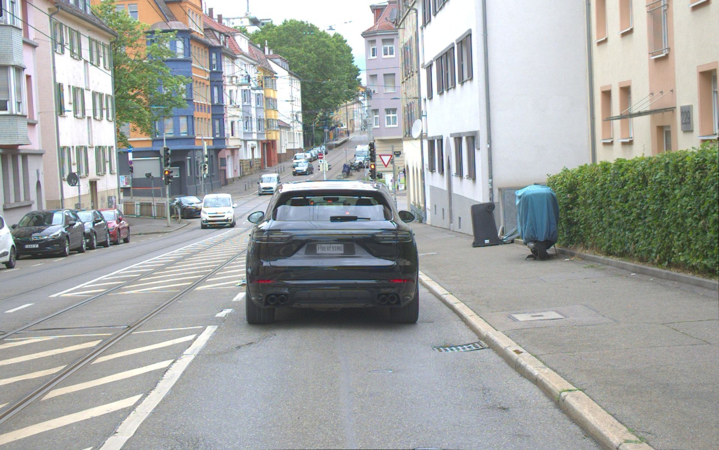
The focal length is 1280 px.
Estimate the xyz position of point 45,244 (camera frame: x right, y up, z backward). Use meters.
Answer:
(-9.44, -0.72, -38.86)

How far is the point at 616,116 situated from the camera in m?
33.5

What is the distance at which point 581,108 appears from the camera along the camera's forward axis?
3527cm

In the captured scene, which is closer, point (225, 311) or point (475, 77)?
point (225, 311)

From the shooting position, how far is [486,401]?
9451 mm

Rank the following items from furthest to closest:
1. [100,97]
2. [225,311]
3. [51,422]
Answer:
[100,97], [225,311], [51,422]

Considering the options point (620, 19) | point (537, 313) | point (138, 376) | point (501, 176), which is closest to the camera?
point (138, 376)

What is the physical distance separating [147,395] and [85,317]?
764 cm

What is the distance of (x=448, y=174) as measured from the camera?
49282 millimetres

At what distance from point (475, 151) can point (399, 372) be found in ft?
94.2

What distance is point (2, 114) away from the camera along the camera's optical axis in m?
46.4

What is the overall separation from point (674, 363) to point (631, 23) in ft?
72.5

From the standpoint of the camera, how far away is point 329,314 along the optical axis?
46.4ft

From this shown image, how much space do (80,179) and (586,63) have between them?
31596 mm

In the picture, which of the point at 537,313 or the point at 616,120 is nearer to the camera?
the point at 537,313

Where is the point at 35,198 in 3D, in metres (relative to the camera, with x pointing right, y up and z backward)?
(-12.91, 0.88, -51.59)

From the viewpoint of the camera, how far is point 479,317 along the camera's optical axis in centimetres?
1494

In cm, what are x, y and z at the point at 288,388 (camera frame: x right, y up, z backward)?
(-53, -130, -1000)

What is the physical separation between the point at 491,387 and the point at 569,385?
909mm

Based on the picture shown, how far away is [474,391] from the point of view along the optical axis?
987cm

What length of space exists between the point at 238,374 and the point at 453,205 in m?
36.9

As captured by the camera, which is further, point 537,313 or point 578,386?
point 537,313

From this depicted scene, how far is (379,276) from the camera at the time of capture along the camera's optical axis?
13663mm
